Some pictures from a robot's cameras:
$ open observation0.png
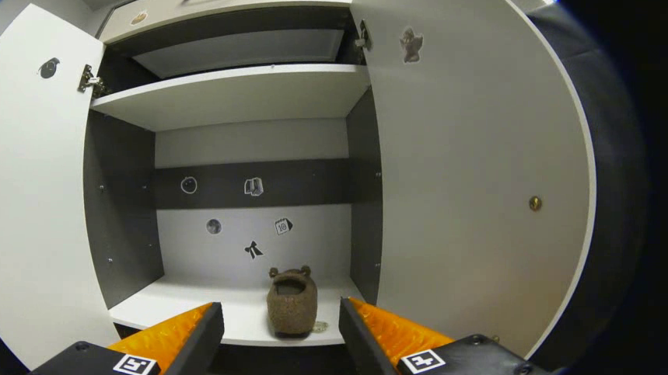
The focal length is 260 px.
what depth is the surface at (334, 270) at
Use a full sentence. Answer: In camera coordinates, the surface at (334, 270) has a depth of 59.1 cm.
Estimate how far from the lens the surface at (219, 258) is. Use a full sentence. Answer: Relative to the camera, the surface at (219, 258) sits at a depth of 54.5 cm.
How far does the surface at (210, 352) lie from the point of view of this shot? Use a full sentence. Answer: The surface at (210, 352) has a depth from the camera of 9.1 cm.
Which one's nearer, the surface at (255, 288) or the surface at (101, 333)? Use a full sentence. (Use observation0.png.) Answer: Of the surface at (255, 288) and the surface at (101, 333), the shallower in depth is the surface at (101, 333).
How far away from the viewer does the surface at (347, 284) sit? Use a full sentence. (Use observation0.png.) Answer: Relative to the camera, the surface at (347, 284) sits at a depth of 53.8 cm.
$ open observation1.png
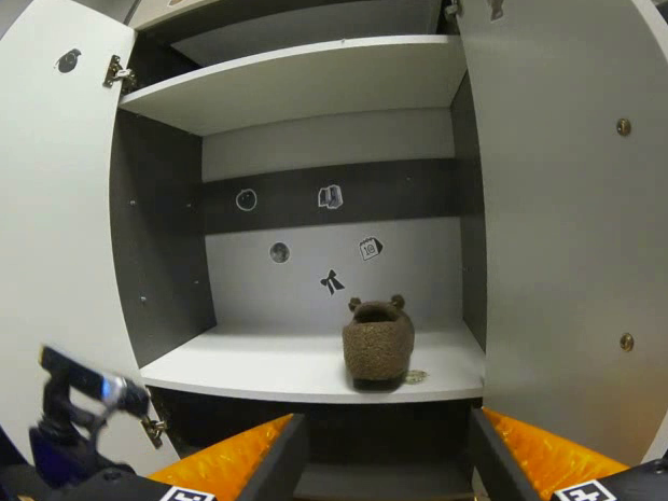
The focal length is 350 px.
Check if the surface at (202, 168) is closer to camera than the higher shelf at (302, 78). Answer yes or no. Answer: no
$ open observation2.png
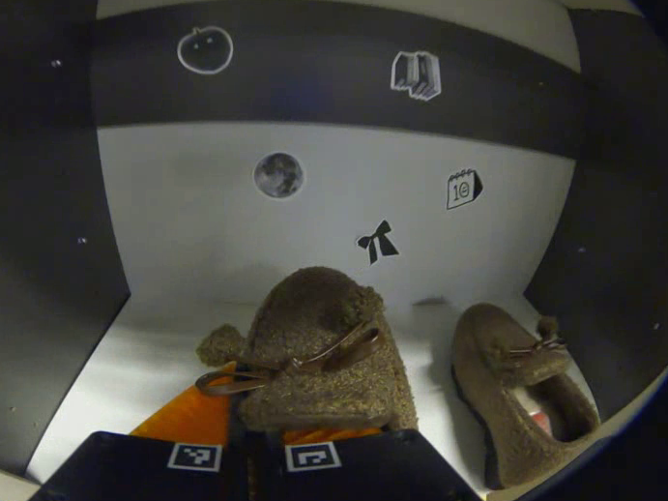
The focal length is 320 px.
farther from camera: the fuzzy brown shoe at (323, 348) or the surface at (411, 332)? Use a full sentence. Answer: Between the fuzzy brown shoe at (323, 348) and the surface at (411, 332), the greater distance from the camera belongs to the surface at (411, 332).
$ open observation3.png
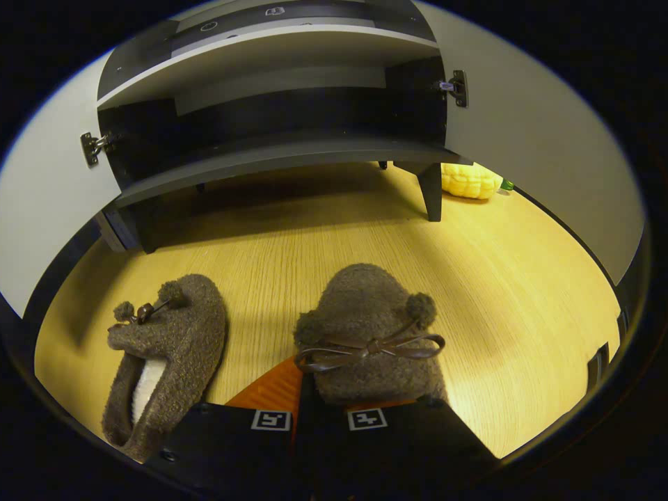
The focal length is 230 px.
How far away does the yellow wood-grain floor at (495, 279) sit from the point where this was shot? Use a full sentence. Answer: The yellow wood-grain floor at (495, 279) appears at a camera distance of 22.8 cm.
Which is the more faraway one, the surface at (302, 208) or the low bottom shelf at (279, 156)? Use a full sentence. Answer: Of the surface at (302, 208) and the low bottom shelf at (279, 156), the more distant from the viewpoint is the surface at (302, 208).
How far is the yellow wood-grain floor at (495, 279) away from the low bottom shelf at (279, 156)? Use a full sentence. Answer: The 3D distance between the yellow wood-grain floor at (495, 279) and the low bottom shelf at (279, 156) comes to 30.9 cm.
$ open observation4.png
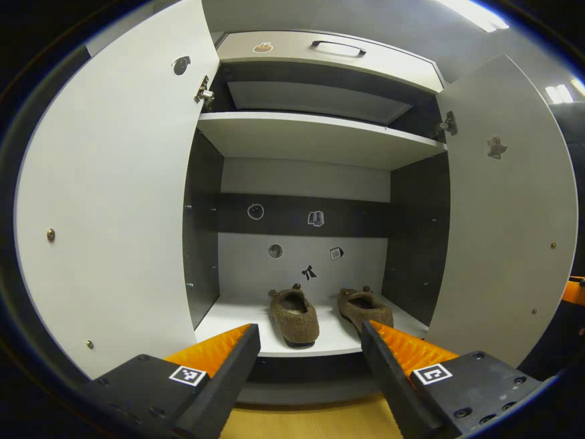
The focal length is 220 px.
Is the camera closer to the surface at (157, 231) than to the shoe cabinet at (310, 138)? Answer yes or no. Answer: yes
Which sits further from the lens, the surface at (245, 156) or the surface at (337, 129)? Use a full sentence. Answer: As for the surface at (337, 129) and the surface at (245, 156), the farther away is the surface at (245, 156).
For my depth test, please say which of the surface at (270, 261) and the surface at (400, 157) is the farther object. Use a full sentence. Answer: Checking the surface at (270, 261) against the surface at (400, 157), the farther from the camera turns out to be the surface at (270, 261).
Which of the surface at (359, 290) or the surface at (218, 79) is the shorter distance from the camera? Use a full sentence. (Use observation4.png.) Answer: Of the two, the surface at (359, 290) and the surface at (218, 79), the one nearest the camera is the surface at (218, 79).
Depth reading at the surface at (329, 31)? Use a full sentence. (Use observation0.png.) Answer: Judging by eye, the surface at (329, 31) is 41.4 cm from the camera.
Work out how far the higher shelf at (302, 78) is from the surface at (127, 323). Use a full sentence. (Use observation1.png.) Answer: A string stretched from the higher shelf at (302, 78) to the surface at (127, 323) would measure 45.7 cm.
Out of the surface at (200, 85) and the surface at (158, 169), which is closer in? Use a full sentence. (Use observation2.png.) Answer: Of the surface at (158, 169) and the surface at (200, 85), the one nearer the lens is the surface at (200, 85).
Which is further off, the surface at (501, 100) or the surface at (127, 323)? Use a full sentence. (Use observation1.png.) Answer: Depth comparison of the surface at (501, 100) and the surface at (127, 323): the farther is the surface at (127, 323).
